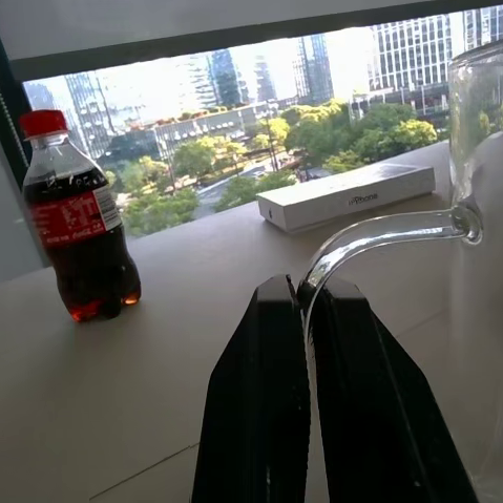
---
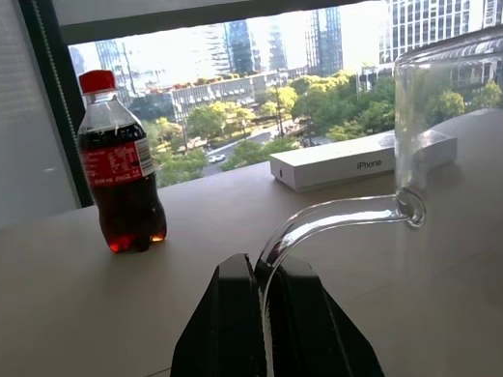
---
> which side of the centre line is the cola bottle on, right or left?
left
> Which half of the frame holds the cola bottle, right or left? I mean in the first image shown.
left
